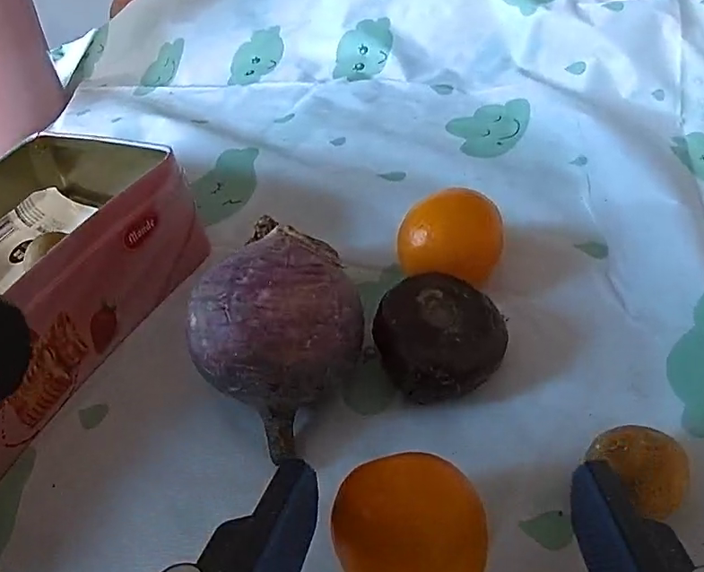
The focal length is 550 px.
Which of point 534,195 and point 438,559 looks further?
point 534,195

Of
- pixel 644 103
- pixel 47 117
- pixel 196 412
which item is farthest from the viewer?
pixel 47 117

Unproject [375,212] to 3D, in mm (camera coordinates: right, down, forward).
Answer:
(10, -32, 235)

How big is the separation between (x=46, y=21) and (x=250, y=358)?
2.47m

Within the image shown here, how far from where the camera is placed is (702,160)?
23.8 centimetres

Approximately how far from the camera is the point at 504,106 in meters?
0.30

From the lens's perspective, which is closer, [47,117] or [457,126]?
[457,126]

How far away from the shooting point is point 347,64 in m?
0.37

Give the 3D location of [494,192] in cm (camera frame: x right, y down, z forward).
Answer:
(6.2, -4.2, 23.5)

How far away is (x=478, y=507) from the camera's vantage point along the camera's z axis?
10.6cm

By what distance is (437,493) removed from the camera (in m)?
0.10

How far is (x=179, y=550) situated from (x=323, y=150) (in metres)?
0.21

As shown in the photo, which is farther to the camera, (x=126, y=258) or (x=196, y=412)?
(x=126, y=258)

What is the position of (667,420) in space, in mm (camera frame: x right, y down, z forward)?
(90, 38, 137)

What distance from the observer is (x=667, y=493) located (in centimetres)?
10.6

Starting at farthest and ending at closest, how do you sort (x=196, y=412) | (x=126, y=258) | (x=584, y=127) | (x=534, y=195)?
(x=584, y=127)
(x=534, y=195)
(x=126, y=258)
(x=196, y=412)

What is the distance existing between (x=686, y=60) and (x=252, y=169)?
0.27 m

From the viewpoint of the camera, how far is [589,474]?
100 millimetres

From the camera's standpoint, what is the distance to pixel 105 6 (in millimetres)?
2000

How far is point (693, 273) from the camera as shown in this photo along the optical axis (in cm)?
16.7

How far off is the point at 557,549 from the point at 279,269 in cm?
10.0

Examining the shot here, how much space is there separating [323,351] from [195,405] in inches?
2.28

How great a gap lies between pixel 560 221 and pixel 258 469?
0.15 meters
